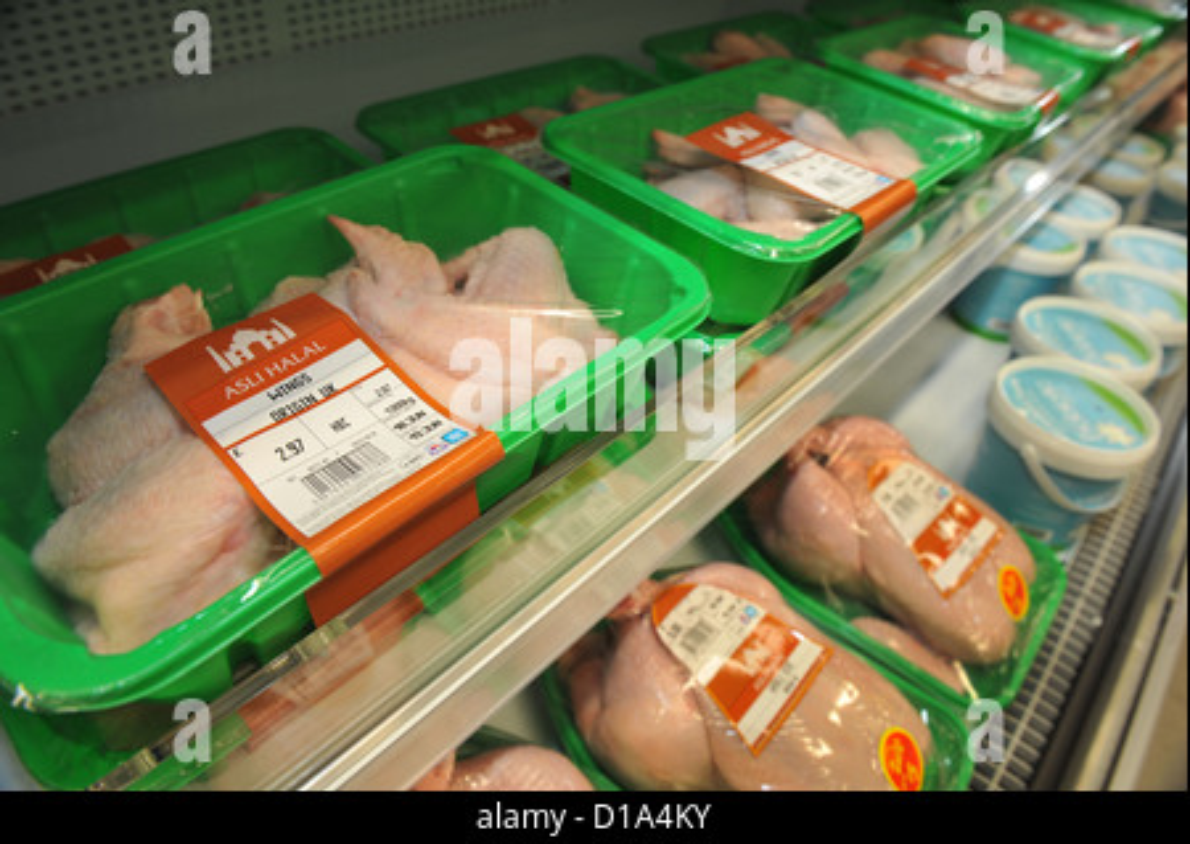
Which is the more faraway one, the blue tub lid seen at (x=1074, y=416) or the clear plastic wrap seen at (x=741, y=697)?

blue tub lid

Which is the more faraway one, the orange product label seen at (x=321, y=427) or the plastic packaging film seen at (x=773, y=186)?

plastic packaging film

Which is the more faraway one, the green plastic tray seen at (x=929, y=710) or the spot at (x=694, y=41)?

spot at (x=694, y=41)

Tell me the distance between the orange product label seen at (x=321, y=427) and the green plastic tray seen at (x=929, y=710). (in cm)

38.4

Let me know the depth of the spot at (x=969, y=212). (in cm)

56.9

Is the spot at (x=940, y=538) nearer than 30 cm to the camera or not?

No

